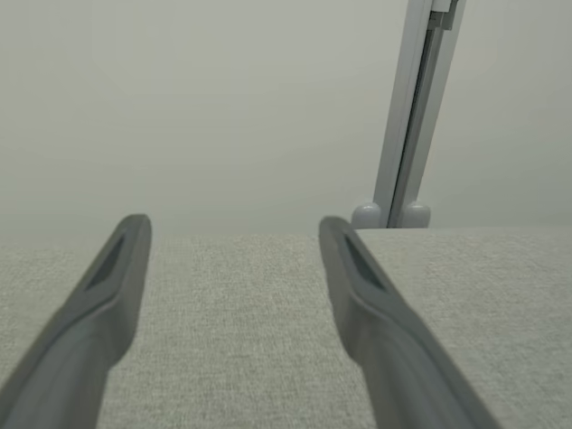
Q1. Give me the range from the camera to point (x=518, y=41). Roughly is fine.
A1. 21 inches

Q2. Give me the depth of point (x=394, y=369). Roughly is fine.
A2. 3 inches

Q3. what depth is point (x=169, y=87) at
Roughly is fine.
A3. 20 inches

Q4. Taking depth into account, what's the distance between point (x=325, y=155) and point (x=83, y=107)? Roughly is fine.
A4. 12 inches

Q5. Who's closer to the camera, point (x=325, y=155) or point (x=83, y=107)?
A5. Point (x=83, y=107)

Q6. Does point (x=515, y=20) appear deeper in the image than point (x=239, y=312)? True or false?
A6. True

